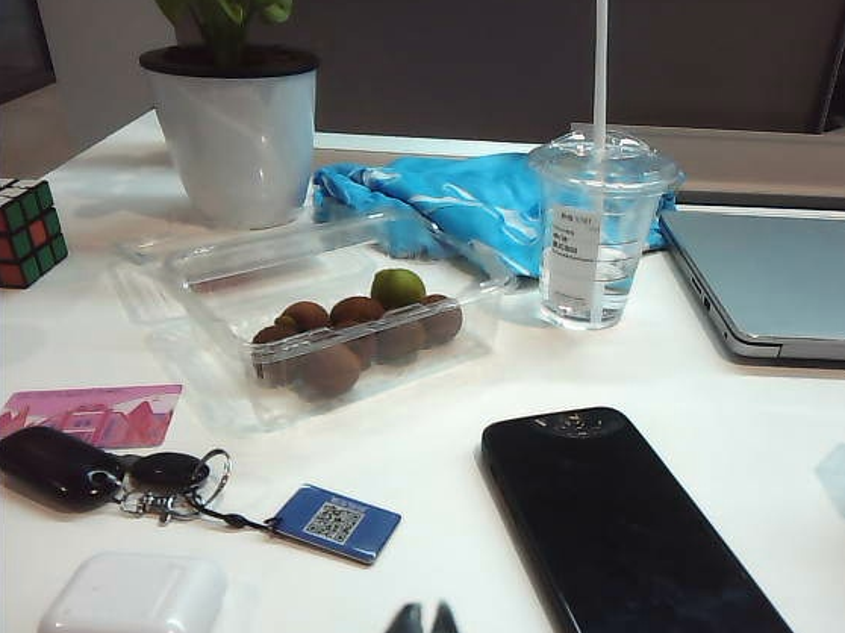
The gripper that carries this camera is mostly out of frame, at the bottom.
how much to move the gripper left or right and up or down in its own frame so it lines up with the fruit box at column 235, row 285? 17.5 cm to the left, 11.1 cm down
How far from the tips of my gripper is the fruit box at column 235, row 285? 43.3 cm
